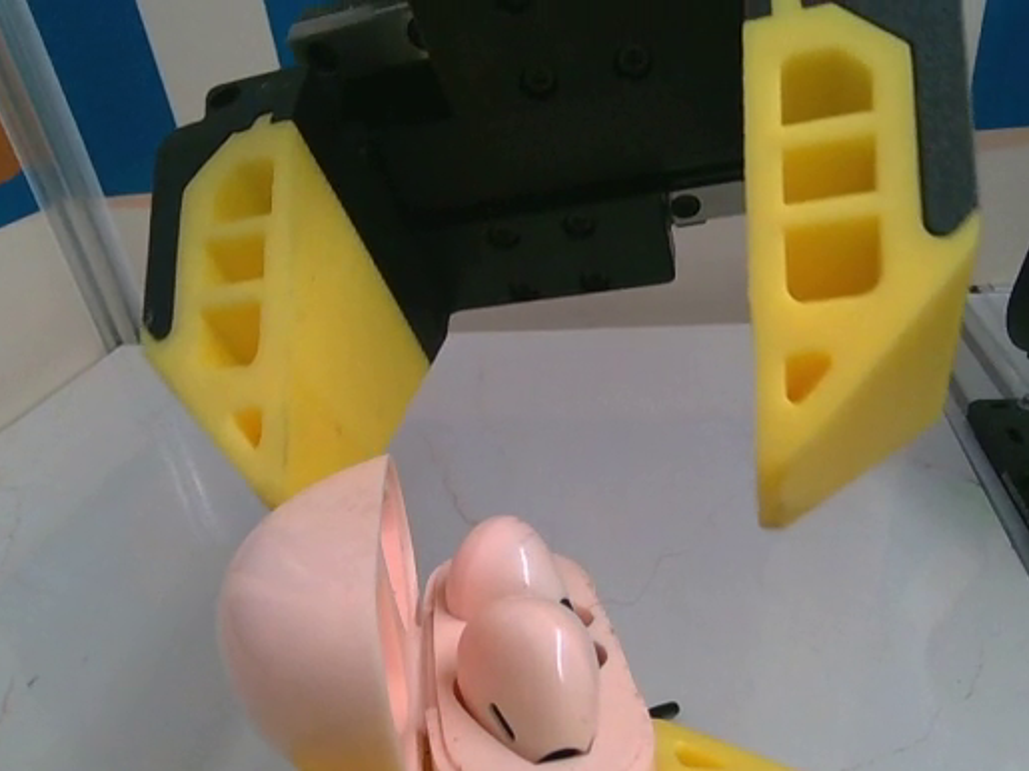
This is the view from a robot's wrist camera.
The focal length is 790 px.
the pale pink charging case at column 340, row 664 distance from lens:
6.0 centimeters
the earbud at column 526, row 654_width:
1.2 centimeters
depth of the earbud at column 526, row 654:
6.6 centimeters
